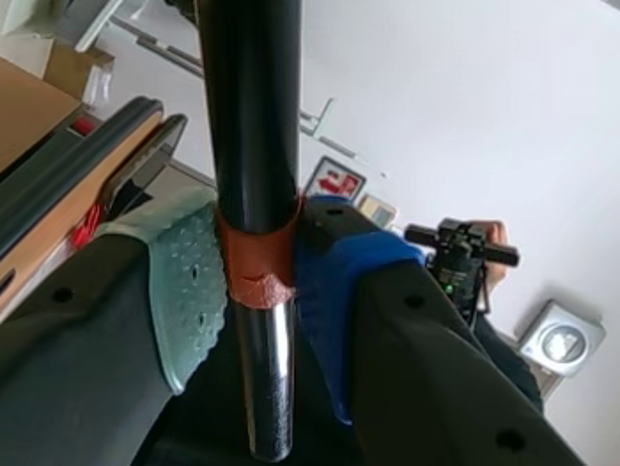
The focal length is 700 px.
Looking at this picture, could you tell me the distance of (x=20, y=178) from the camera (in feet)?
1.828

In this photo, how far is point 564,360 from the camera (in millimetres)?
2488

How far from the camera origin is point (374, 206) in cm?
240.6

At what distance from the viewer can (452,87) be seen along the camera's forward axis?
2216 millimetres

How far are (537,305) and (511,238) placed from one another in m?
0.278

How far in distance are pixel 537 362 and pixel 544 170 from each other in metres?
0.712

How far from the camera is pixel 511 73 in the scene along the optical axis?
2.172 metres

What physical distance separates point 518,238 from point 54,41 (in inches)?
65.28

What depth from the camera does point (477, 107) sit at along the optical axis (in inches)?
87.72

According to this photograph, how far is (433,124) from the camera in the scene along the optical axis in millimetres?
2270

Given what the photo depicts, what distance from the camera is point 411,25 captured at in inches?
85.09

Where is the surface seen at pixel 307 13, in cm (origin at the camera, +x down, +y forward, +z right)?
(-70.5, 219.3, -0.8)

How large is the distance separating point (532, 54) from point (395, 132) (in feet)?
1.631

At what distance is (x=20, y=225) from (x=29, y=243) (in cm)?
2.4

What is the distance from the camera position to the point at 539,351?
2.487 metres

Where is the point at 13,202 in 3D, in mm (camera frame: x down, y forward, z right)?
(-21, 483, -206)

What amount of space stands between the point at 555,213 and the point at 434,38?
719 millimetres

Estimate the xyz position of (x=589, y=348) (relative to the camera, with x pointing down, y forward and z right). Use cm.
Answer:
(40.8, 245.7, 99.1)
